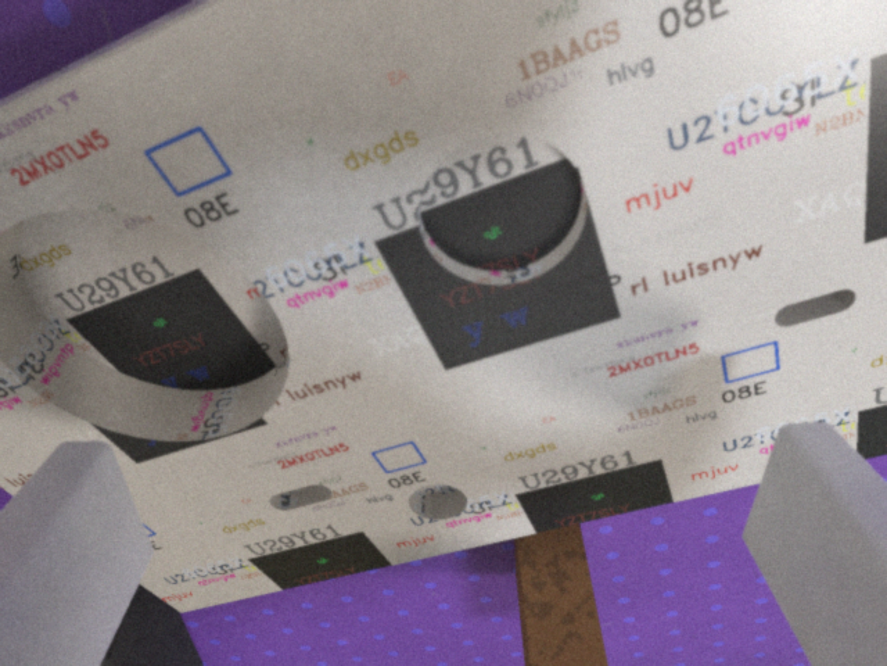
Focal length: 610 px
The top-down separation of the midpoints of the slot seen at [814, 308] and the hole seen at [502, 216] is 5 cm.
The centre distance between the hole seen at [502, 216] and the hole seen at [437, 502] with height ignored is 6 cm.
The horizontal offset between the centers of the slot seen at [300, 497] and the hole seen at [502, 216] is 7 cm.
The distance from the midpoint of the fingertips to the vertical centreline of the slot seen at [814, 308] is 6 cm.
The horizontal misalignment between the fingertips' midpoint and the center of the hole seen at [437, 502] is 3 cm.
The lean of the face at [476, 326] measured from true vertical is 90 degrees.
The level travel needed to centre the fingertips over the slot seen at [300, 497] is 4 cm.
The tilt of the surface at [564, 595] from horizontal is 90 degrees.
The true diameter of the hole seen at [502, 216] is 2 cm.
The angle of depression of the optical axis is 50 degrees.
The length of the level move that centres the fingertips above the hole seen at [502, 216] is 3 cm.
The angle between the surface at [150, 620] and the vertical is 0 degrees.
